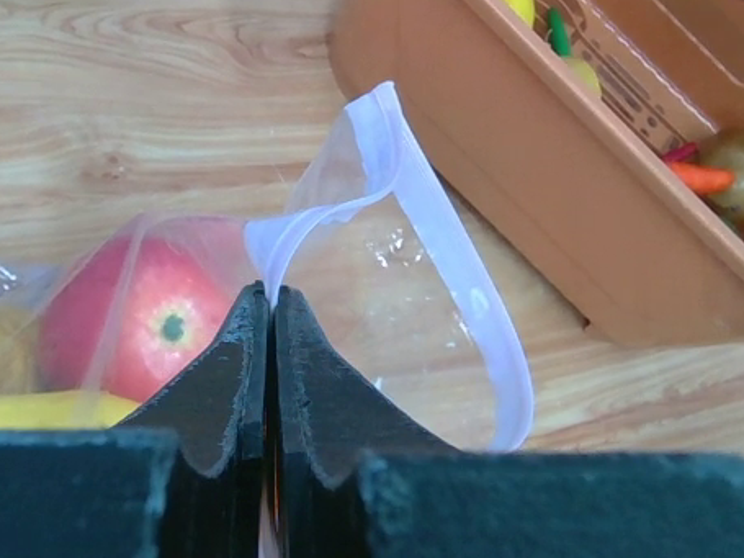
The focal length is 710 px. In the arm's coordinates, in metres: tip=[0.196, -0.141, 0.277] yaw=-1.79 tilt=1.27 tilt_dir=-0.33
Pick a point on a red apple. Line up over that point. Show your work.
Red apple: at (172, 305)
Going straight down, the gripper lands at: (116, 415)
Error right in the picture ≈ -0.002 m
Error up in the picture ≈ 0.025 m
Picture right, in the arm's axes = (cos(yaw), sin(yaw)) = (cos(-1.79), sin(-1.79)) = (-0.217, -0.976)
Picture up, in the arm's axes = (-sin(yaw), cos(yaw)) = (0.976, -0.217)
Move = error right × picture right + error up × picture up = -0.002 × (-0.217, -0.976) + 0.025 × (0.976, -0.217) = (0.025, -0.003) m
Target = tip + move = (0.196, -0.141) + (0.025, -0.003) = (0.221, -0.144) m
Length of the move = √(0.025² + (-0.003)²) = 0.025 m
Lined up already (within 0.02 m)? 0.025 ≥ 0.02, so no
